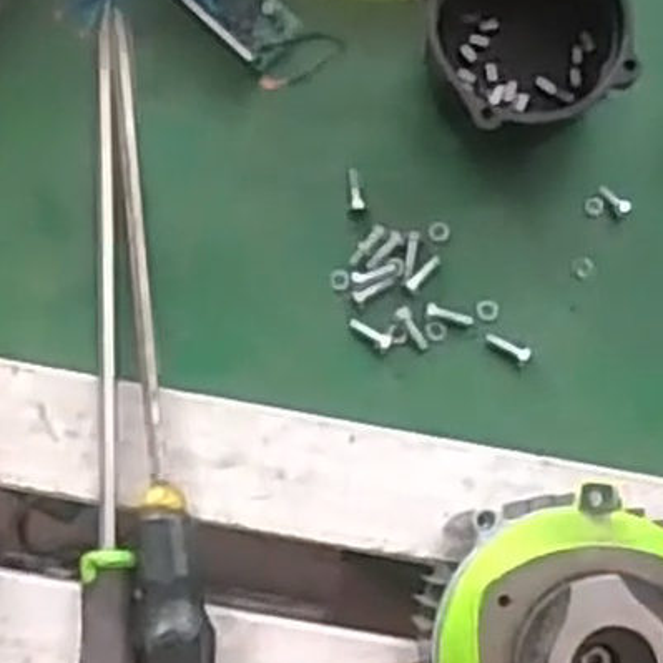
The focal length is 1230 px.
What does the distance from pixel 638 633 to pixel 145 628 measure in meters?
0.245

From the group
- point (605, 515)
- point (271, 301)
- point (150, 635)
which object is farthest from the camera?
point (271, 301)

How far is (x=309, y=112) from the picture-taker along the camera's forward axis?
638 mm

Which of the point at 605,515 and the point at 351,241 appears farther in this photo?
the point at 351,241

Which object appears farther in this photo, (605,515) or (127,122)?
(127,122)

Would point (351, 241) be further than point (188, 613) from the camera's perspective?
Yes

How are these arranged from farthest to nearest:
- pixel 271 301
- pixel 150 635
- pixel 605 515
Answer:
1. pixel 271 301
2. pixel 150 635
3. pixel 605 515

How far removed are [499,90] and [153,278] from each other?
0.200 m

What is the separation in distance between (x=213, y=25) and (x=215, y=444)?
21.3 centimetres

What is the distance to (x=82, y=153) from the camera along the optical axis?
0.636m

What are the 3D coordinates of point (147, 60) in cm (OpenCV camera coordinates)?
(-9.3, -13.7, 63.9)

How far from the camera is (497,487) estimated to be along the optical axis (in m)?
0.611

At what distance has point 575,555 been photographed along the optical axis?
467 millimetres

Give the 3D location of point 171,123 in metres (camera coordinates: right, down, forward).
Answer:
(-0.081, -0.105, 0.637)

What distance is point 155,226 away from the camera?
24.86 inches

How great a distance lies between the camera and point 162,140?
0.636 metres

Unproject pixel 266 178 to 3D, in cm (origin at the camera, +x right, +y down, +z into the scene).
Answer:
(-3.3, -7.8, 63.7)

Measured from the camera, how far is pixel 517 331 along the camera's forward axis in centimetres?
62.9

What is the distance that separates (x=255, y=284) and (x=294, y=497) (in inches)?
4.35

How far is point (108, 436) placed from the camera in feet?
1.994

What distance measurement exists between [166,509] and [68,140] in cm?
19.6

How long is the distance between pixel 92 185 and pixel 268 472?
0.171 metres

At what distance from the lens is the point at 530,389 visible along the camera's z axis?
625mm
